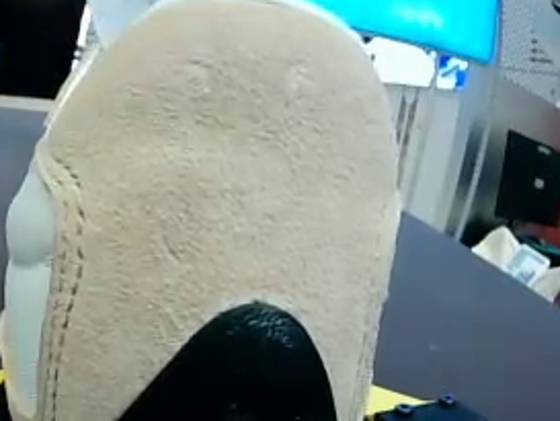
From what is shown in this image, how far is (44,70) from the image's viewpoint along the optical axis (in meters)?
4.425

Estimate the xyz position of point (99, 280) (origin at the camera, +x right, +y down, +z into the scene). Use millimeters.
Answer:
(-24, 9, 54)

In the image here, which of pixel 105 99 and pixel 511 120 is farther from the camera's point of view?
pixel 511 120

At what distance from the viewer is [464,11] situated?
4.355ft

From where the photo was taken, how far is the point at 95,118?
53 millimetres

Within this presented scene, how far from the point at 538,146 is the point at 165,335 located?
2084 mm

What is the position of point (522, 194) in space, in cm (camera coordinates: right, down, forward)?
(110.7, -7.2, 174.1)

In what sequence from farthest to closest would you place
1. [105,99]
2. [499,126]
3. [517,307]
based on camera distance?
[499,126]
[517,307]
[105,99]

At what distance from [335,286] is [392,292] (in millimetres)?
257

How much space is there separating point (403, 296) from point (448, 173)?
5.940 feet

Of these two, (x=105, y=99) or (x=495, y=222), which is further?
(x=495, y=222)

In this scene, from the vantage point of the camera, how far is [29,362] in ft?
0.180

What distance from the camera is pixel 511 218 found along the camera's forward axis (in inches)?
69.15

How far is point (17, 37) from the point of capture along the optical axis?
4.229 meters

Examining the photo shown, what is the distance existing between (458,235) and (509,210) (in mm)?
276

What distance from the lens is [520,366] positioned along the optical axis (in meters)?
0.233

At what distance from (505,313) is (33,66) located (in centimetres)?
539.3

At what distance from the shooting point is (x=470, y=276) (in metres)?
0.390

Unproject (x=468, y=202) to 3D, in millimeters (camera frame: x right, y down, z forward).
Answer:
(859, -37, 1828)

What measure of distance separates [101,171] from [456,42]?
1.577 metres

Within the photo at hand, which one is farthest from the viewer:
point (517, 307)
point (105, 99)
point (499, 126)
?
point (499, 126)

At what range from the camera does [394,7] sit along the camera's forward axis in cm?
138.9

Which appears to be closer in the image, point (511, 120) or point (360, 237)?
point (360, 237)
